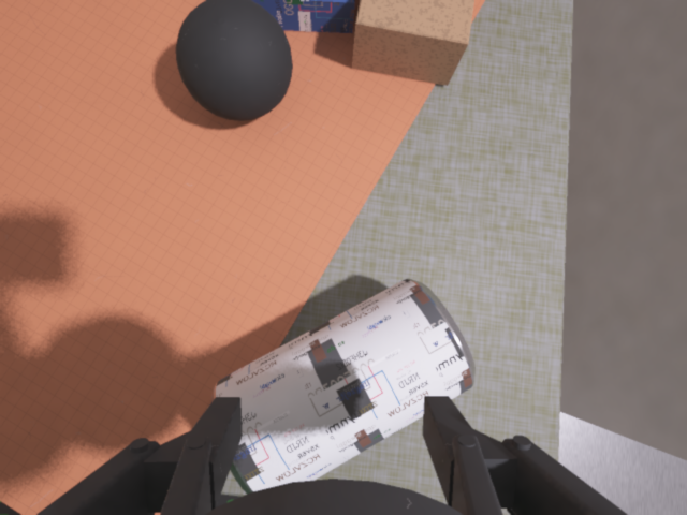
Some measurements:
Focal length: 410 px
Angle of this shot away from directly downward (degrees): 9
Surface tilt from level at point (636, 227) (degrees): 90
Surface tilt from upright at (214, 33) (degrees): 78
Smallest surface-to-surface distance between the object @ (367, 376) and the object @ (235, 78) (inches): 5.0
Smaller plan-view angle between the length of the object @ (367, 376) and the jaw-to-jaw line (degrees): 28
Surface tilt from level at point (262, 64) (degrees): 50
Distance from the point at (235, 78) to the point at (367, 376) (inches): 6.6
